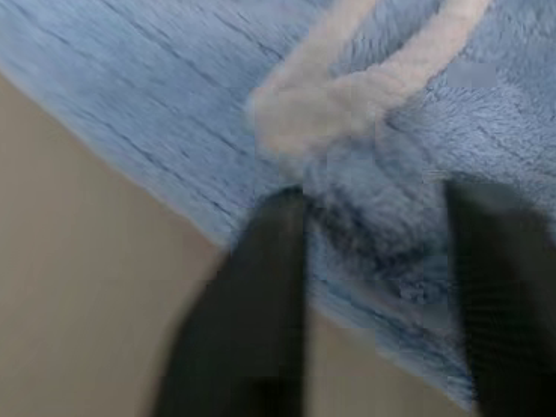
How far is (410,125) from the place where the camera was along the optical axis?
0.101 m

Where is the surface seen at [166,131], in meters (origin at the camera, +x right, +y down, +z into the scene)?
(-0.022, -0.016, 0.121)

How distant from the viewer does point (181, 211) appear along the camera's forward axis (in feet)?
0.380

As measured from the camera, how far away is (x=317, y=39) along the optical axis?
4.48 inches

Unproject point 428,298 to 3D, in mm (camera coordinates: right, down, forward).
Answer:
(23, 14, 92)

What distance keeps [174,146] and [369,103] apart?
4.1cm

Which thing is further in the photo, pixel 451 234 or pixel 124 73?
pixel 124 73

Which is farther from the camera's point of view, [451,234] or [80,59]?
[80,59]

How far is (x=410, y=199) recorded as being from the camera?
0.312 feet

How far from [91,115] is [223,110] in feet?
0.106

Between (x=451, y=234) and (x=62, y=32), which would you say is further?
(x=62, y=32)

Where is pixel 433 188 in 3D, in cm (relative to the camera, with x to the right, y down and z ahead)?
(2.5, -0.3, 9.5)

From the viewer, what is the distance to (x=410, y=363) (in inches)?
3.70

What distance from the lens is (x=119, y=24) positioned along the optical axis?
132 millimetres

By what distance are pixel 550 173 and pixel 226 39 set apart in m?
0.068

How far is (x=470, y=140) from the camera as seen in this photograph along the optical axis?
9.9 centimetres

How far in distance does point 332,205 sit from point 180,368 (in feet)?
0.132

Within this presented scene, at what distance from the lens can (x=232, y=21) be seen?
0.124 meters

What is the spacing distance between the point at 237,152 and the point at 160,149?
1.8 cm

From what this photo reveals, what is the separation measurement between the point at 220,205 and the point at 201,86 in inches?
1.05

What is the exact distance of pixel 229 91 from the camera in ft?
0.385
